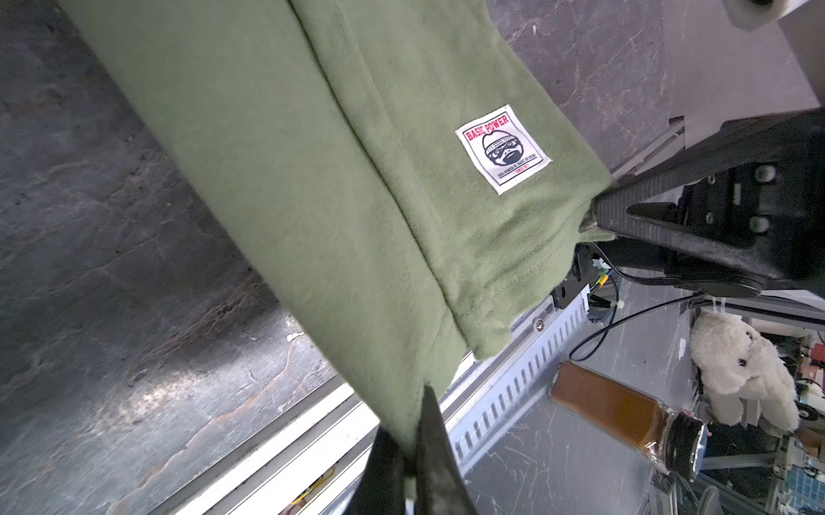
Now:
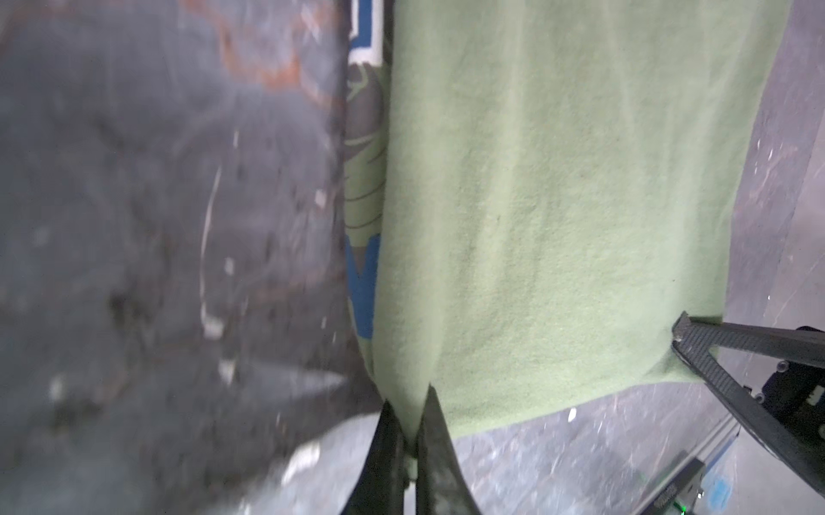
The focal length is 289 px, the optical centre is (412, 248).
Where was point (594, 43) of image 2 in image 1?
out of view
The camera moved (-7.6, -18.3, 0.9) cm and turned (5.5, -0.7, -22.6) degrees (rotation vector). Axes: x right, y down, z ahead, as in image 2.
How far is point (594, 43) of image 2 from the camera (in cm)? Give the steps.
Match in image 1: out of view, so can't triangulate
Estimated depth ≈ 9.5 cm
